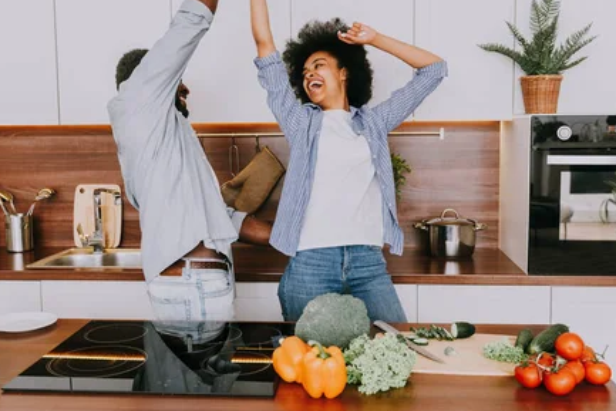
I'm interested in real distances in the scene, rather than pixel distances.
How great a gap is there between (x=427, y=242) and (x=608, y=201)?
0.74m

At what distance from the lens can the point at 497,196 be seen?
123 inches

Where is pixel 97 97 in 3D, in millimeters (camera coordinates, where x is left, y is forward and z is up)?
(905, 2847, 465)

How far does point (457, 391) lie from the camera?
4.22 feet

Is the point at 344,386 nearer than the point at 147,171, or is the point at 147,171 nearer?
the point at 344,386

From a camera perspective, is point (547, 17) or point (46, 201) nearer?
point (547, 17)

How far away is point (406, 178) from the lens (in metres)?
3.15

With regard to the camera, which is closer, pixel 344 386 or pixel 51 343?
pixel 344 386

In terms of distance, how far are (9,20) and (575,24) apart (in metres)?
2.35

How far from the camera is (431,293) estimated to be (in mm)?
2572

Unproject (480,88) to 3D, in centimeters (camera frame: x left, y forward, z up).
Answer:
(-70, 272, 48)

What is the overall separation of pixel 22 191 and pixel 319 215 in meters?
1.89

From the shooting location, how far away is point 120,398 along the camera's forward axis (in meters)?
1.27

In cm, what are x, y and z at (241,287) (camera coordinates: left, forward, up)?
(26, 263, -32)

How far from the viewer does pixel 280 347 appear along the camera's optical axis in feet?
4.40

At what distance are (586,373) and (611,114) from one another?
1.47 meters

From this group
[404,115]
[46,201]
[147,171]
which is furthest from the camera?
[46,201]

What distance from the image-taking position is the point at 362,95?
8.52ft

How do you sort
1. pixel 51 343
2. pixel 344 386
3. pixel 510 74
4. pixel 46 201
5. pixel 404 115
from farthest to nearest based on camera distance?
pixel 46 201 → pixel 510 74 → pixel 404 115 → pixel 51 343 → pixel 344 386

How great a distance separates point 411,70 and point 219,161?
40.6 inches

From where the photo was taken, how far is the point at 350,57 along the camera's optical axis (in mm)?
2496

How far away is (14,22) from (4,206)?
94 centimetres

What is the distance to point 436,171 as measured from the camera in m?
3.14
